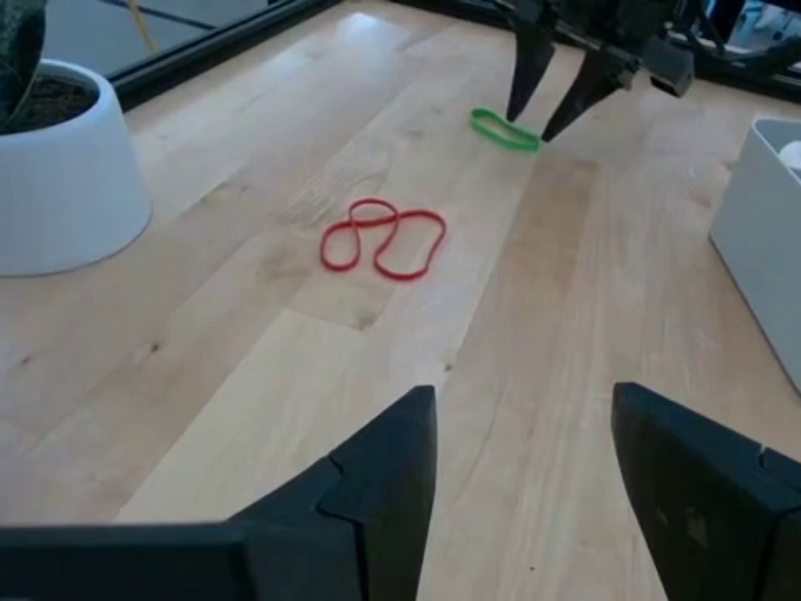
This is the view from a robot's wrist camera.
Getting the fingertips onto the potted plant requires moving 8.3 inches left, 0.5 inches up and 6.1 inches forward.
